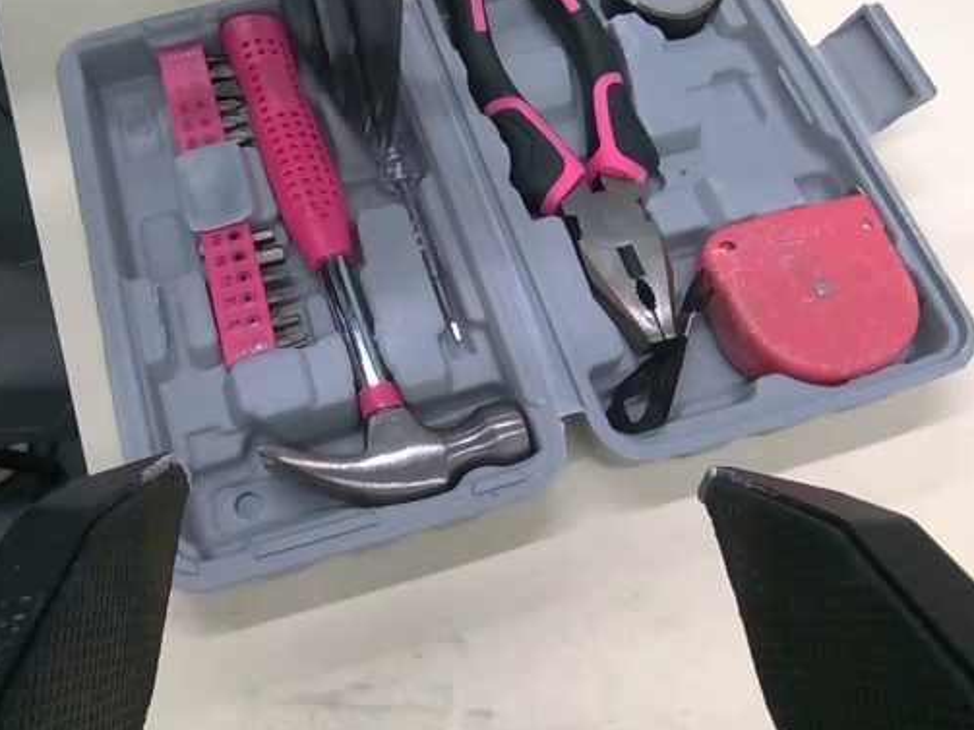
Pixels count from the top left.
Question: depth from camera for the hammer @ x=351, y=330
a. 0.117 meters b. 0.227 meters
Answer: b. 0.227 meters

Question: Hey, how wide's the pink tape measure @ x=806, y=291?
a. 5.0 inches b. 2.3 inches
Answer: b. 2.3 inches

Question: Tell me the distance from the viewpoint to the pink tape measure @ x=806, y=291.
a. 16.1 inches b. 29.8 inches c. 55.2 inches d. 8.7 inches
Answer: d. 8.7 inches

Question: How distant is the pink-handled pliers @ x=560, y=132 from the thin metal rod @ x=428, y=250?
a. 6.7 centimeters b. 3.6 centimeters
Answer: a. 6.7 centimeters

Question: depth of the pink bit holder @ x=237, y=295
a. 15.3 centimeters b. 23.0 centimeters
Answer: b. 23.0 centimeters

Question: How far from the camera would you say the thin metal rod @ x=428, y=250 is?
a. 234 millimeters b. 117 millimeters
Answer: a. 234 millimeters

